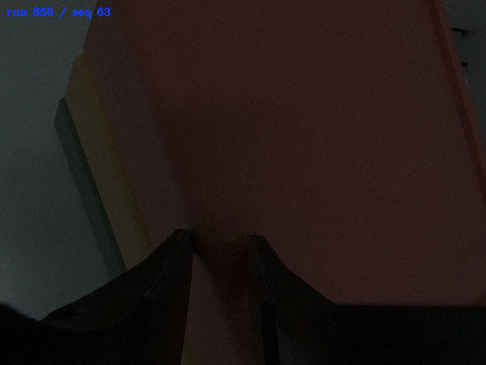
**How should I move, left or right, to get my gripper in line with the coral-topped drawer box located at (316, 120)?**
right

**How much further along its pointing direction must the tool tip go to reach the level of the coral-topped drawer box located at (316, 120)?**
2.0 inches

